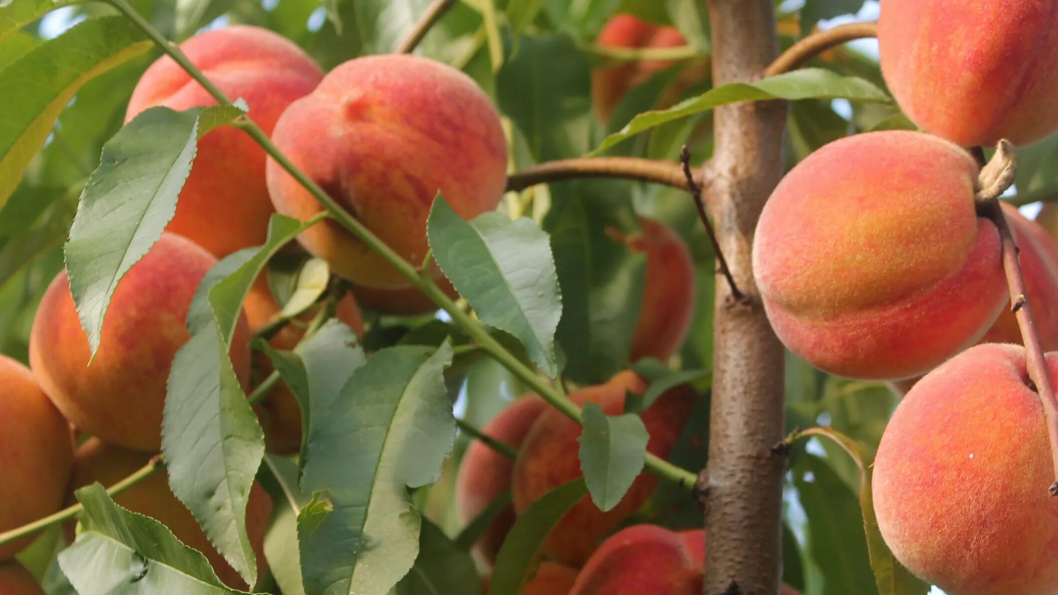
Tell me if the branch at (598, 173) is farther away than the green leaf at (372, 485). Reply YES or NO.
YES.
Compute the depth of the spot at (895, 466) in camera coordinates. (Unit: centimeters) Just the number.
55.1
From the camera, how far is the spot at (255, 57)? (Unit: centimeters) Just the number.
78.1
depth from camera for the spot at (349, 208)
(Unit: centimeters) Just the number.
71.0
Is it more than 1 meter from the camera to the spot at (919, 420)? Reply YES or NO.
NO.
